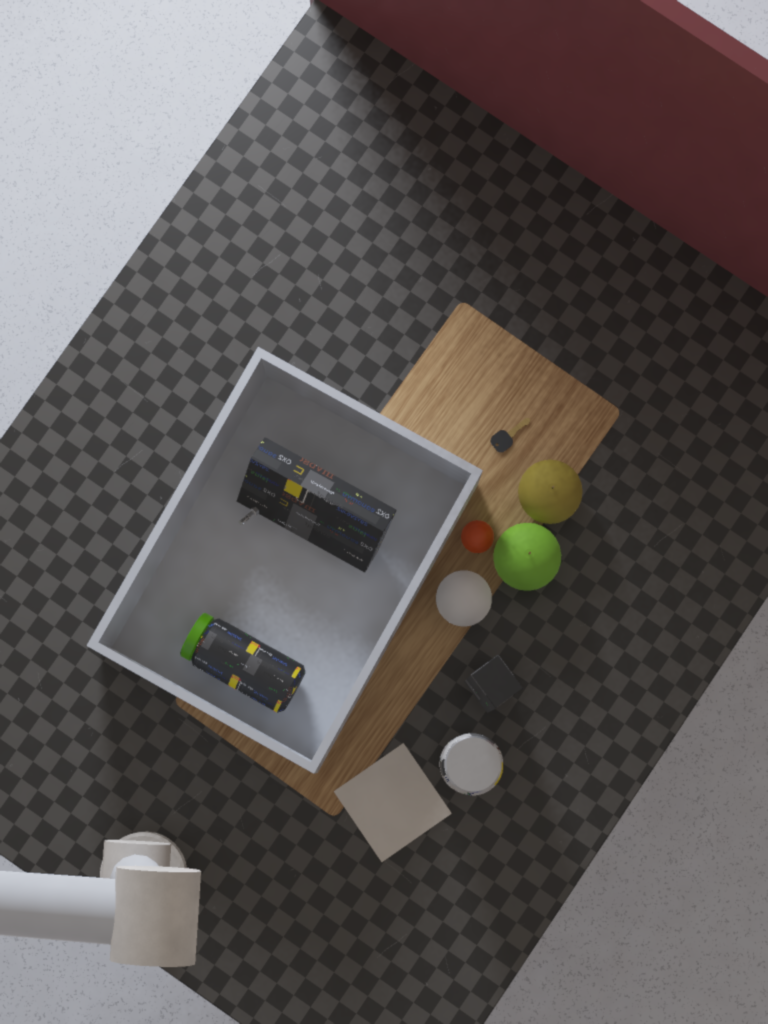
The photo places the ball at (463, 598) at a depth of two hundred forty-three centimetres.
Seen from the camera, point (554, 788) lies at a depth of two hundred forty-seven centimetres.
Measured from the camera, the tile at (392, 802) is two hundred forty-six centimetres away.
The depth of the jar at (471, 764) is two hundred thirty-five centimetres.
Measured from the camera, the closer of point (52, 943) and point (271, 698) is point (271, 698).
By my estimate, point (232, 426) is two hundred forty-eight centimetres from the camera.
